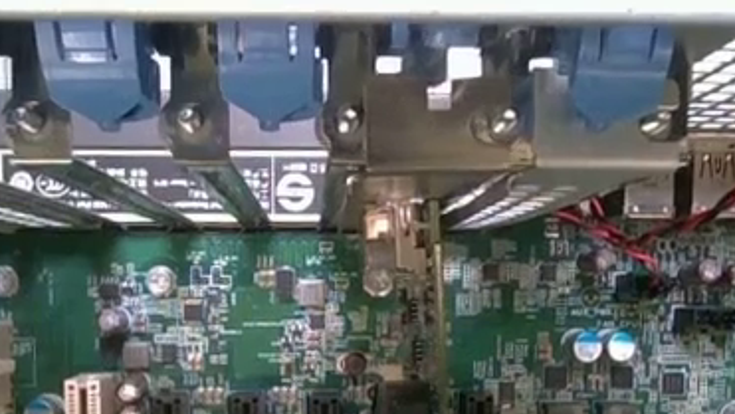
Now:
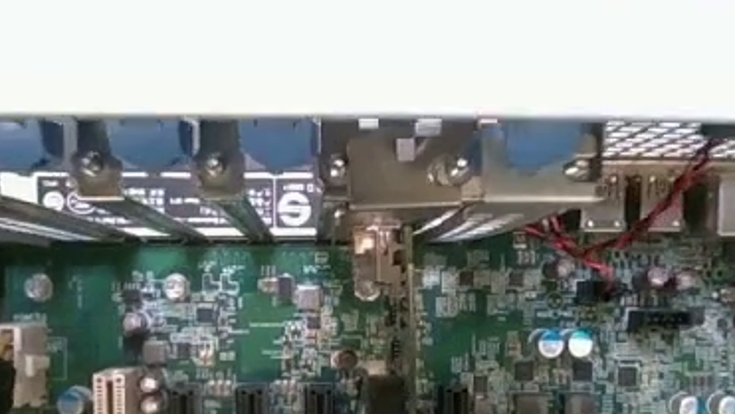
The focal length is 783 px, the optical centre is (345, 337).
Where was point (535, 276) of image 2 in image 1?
[570, 269]
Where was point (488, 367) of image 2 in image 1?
[515, 372]
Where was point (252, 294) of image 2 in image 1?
[247, 288]
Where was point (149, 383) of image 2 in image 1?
[129, 390]
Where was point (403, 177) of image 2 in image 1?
[433, 133]
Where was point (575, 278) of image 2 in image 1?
[615, 271]
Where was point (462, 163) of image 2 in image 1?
[510, 115]
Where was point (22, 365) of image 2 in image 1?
out of view
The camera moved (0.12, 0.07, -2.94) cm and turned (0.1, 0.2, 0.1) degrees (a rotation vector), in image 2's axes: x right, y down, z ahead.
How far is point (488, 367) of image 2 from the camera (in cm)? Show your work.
Match in image 1: (515, 372)
Lens distortion: small
With the camera's turn undone = (515, 372) rotated by (-0.1, -0.2, -0.1) degrees = (512, 373)
Parallax in x = 512 - 488 = 24 px
Pixels from centre = 512 - 345 = 167 px
Depth = (focal length · move right - pixels from centre · move ahead) / parallax = (783 · 0.12 - 167 · (-2.94)) / 24 = (93.96 - (-490.98)) / 24 = 584.94 / 24 = 24.4 cm
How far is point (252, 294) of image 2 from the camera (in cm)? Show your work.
Match in image 1: (247, 288)
Lens distortion: small
With the camera's turn undone = (247, 288) rotated by (-0.1, -0.2, -0.1) degrees = (244, 290)
Parallax in x = 244 - 252 = -8 px, too small to triangulate
Depth ≈ 24.0 cm
